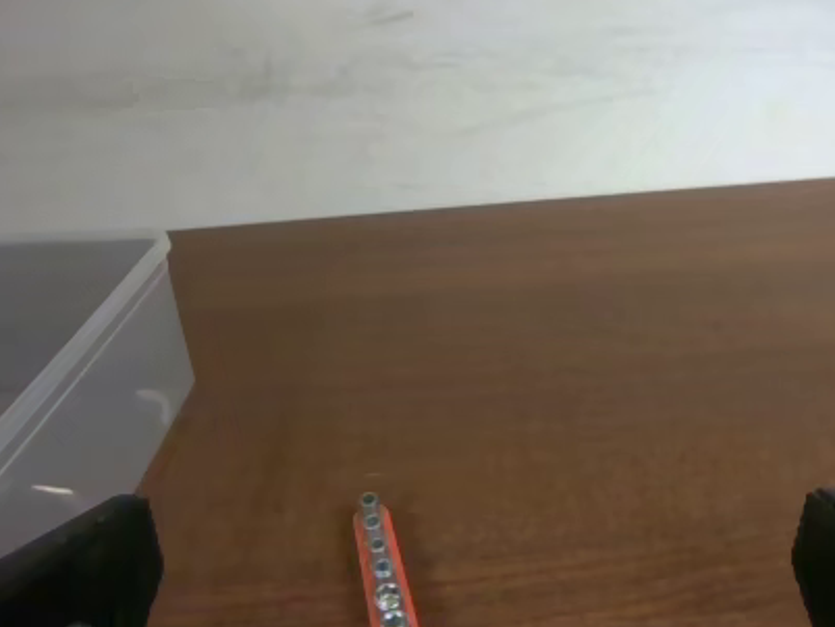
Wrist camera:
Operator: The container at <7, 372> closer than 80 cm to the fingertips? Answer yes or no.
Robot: Yes.
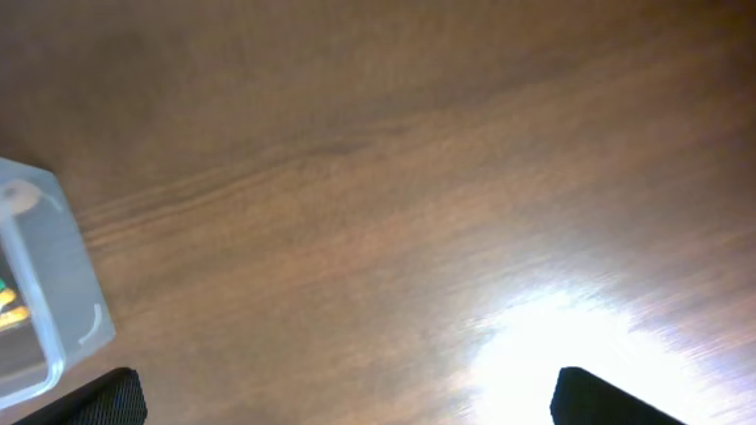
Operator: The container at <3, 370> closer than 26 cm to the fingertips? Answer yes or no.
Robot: No.
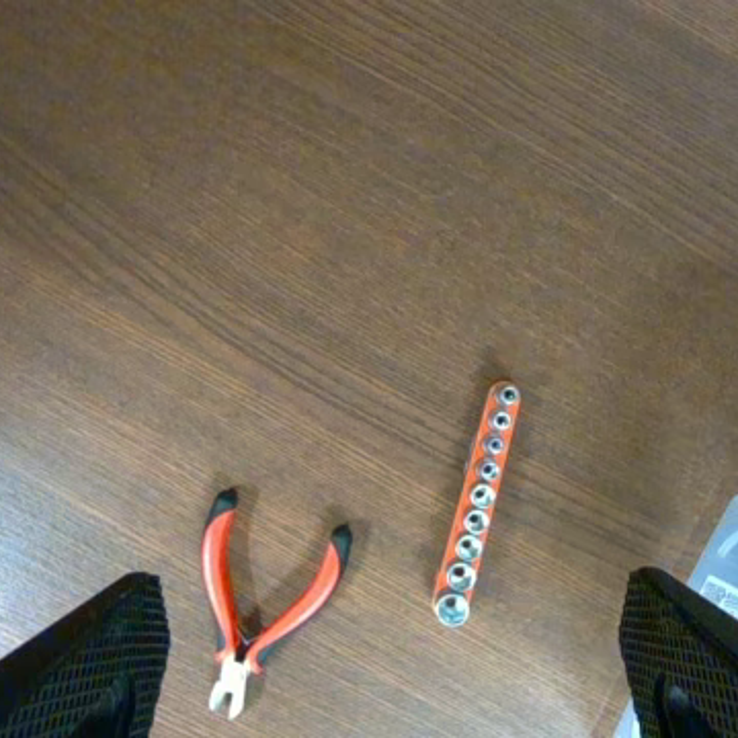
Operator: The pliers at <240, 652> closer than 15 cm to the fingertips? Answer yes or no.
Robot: No.
